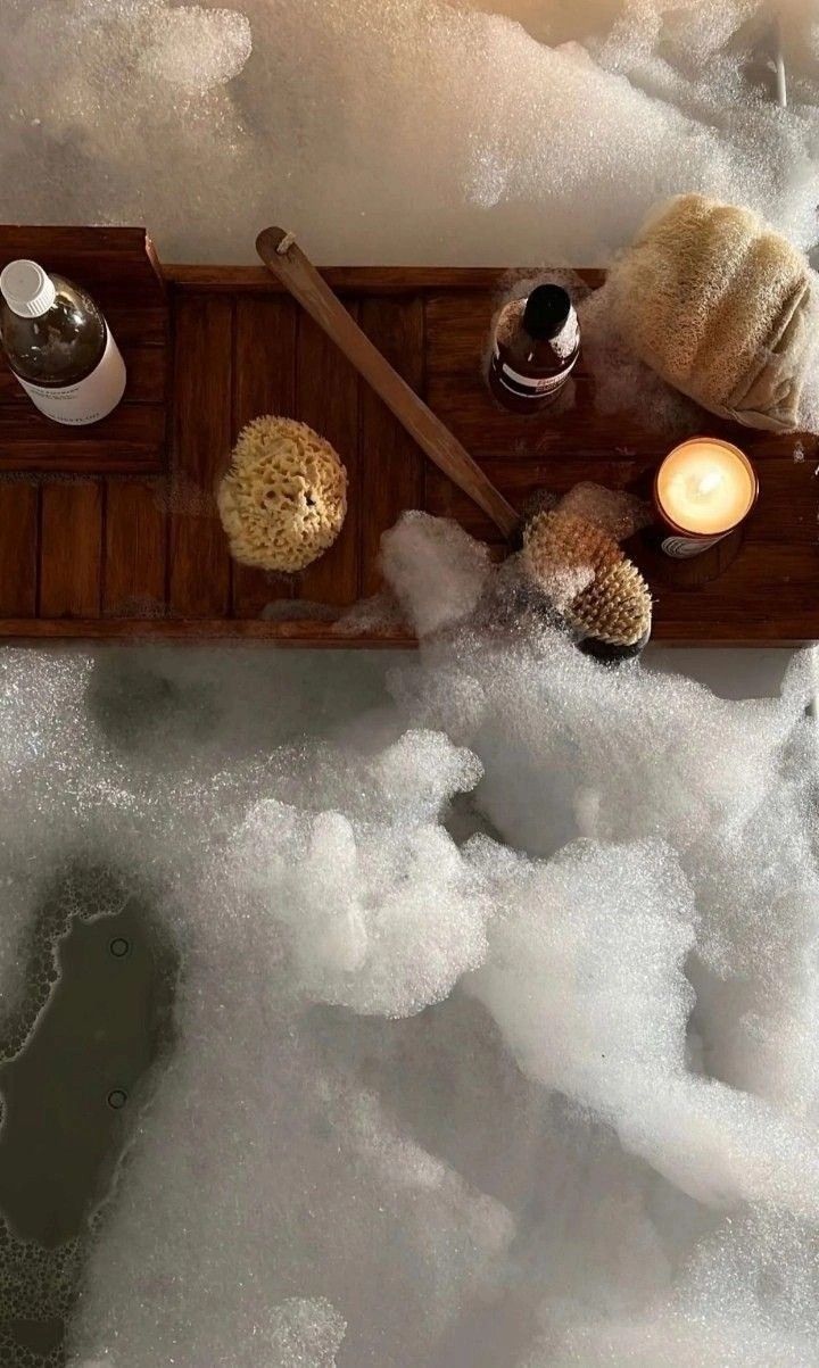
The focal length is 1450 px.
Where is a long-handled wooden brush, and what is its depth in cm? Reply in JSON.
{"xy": [539, 535], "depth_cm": 101.5}
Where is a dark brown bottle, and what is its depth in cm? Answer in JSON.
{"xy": [534, 349], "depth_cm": 95.2}
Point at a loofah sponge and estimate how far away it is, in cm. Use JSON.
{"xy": [282, 496], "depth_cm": 98.9}
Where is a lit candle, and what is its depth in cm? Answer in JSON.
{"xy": [703, 494], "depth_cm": 101.0}
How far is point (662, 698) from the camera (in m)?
1.144
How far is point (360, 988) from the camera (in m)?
1.119
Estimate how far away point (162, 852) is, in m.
1.137
